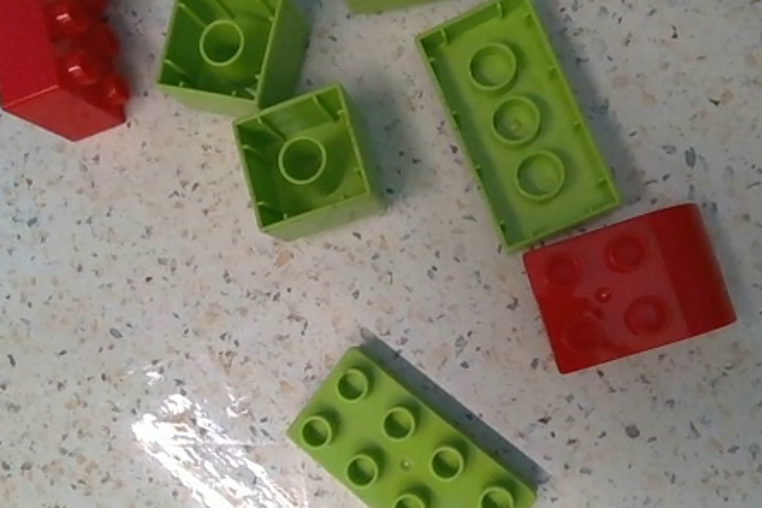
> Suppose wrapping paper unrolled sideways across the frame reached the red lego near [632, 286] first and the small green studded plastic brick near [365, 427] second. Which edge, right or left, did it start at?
Right.
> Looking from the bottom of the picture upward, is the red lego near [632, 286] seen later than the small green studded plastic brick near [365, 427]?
Yes.
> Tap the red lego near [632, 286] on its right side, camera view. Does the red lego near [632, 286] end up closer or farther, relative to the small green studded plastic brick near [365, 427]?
Closer.
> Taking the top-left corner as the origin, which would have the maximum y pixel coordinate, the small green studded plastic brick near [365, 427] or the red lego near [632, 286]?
The small green studded plastic brick.
